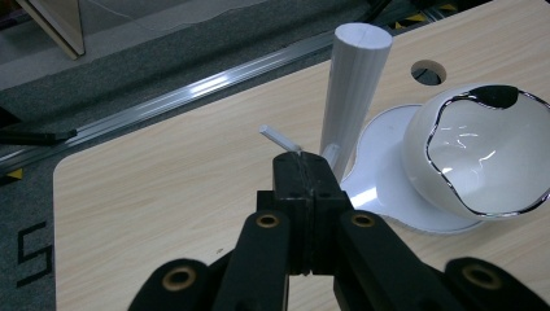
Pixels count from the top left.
Estimate how far from the lens the white bowl @ column 475, row 158 is. roughly 12.5 in
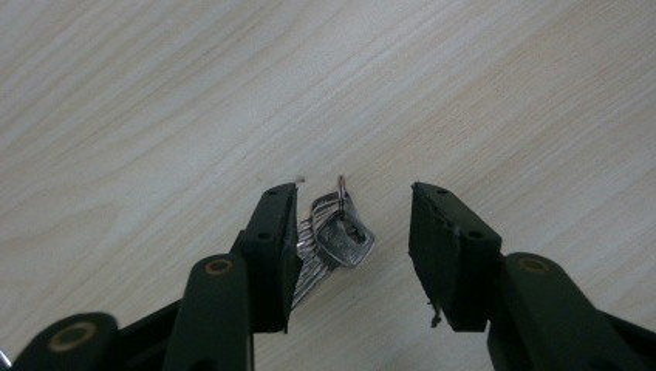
Estimate how far from the lens pixel column 574, row 36 is. roughly 6.0 in
